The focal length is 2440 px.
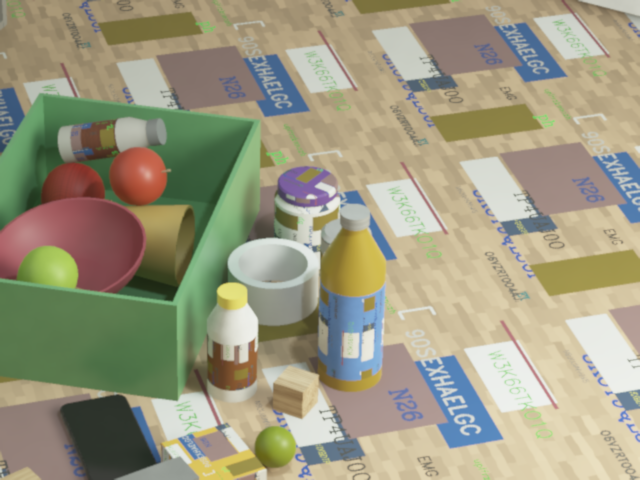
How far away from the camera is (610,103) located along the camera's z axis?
304.8 centimetres

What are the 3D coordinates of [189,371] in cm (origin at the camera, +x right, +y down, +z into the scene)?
(-13.6, 13.8, 254.9)

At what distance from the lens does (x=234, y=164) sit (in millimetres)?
2792

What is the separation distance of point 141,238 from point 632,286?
1.808 feet

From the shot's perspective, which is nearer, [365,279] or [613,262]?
[365,279]

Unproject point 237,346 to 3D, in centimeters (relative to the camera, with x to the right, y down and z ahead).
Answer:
(-8.4, 10.8, 247.4)

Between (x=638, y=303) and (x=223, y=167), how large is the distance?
0.500 m

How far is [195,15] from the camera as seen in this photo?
3.221 metres

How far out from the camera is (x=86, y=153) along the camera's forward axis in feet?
8.993

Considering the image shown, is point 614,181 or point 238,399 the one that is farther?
point 614,181

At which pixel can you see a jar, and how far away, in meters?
[305,205], 2.665 meters

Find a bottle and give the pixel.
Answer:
(232, 346)

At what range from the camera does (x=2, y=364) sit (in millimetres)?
2533

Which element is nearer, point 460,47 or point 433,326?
point 433,326

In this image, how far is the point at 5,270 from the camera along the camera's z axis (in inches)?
102.60

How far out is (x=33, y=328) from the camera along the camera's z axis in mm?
2499

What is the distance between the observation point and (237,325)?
2466 millimetres

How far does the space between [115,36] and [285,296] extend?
26.92 inches

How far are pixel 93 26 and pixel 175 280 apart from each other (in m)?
0.650
